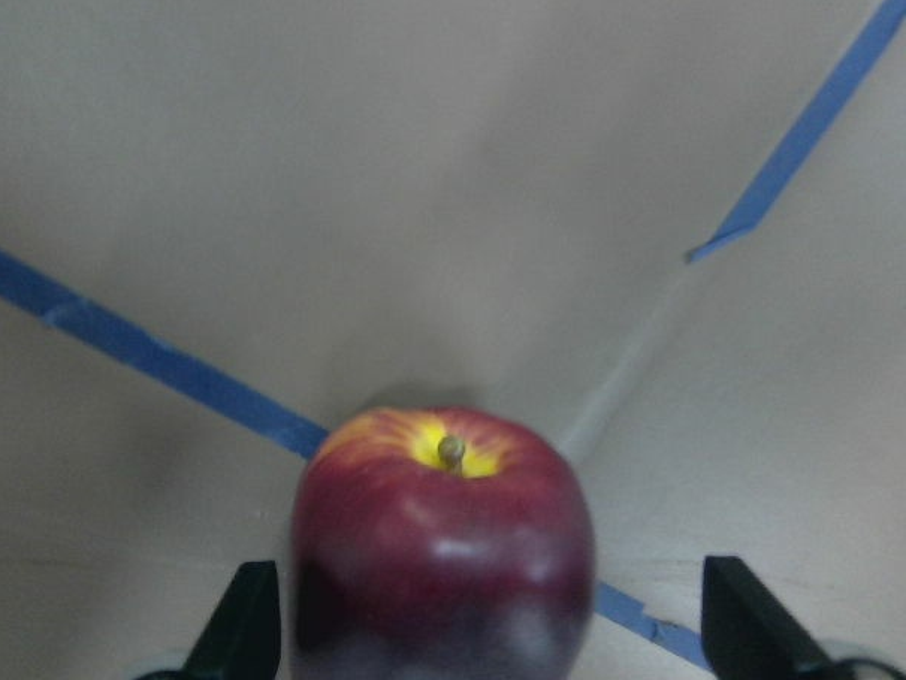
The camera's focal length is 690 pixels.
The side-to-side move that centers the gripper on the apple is 0.010 meters to the left.
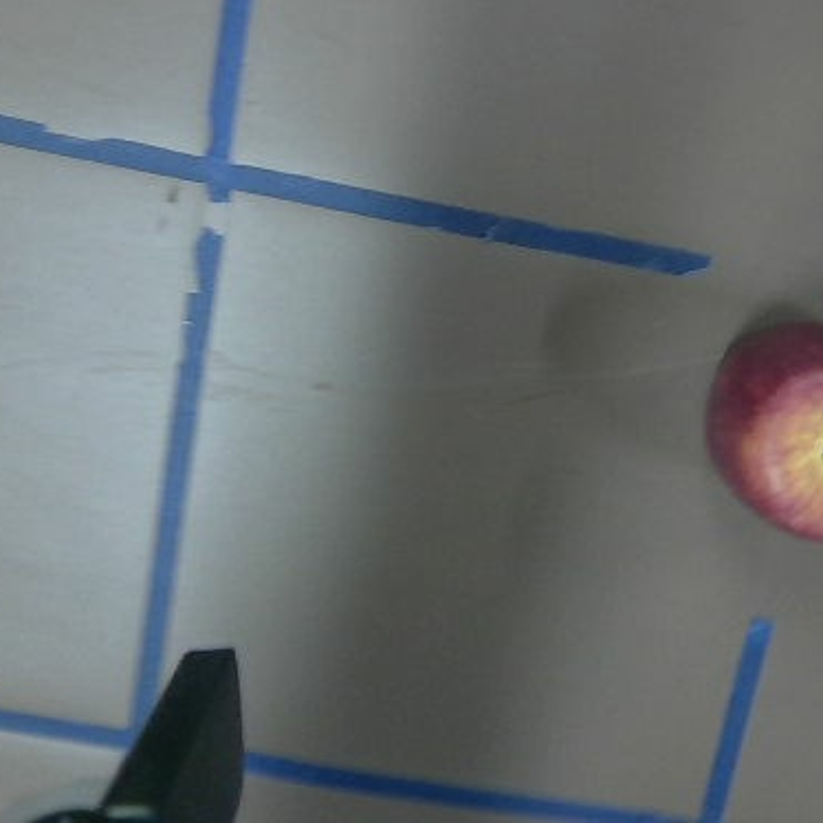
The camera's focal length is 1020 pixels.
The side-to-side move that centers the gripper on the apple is 0.101 meters to the right.
